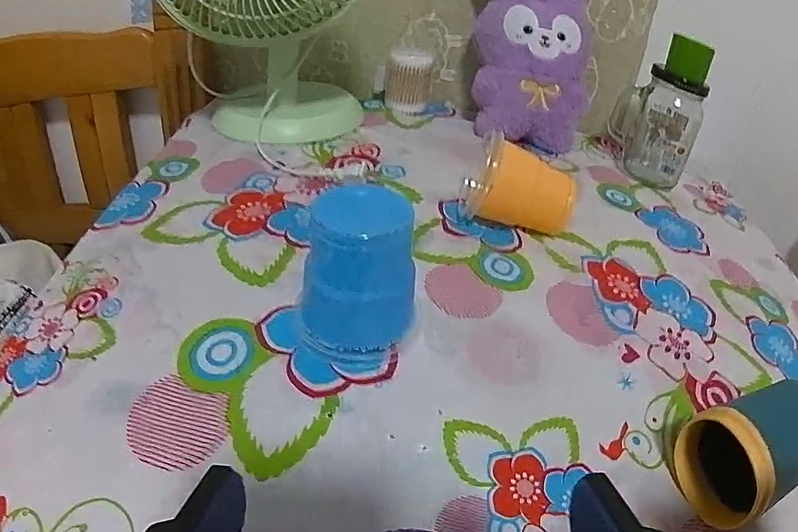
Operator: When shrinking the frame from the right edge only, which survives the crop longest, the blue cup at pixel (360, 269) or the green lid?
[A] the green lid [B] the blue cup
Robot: B
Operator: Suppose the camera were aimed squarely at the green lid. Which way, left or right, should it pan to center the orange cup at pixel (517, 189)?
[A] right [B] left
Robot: B
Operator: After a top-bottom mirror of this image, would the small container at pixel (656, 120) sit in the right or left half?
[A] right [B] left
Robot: A
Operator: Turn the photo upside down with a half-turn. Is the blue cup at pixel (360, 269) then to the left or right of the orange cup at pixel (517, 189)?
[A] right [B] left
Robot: A
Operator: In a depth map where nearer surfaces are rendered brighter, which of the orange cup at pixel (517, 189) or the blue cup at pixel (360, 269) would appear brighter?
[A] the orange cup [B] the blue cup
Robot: B
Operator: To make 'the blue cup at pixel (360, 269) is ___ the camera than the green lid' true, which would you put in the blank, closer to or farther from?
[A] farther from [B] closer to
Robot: B
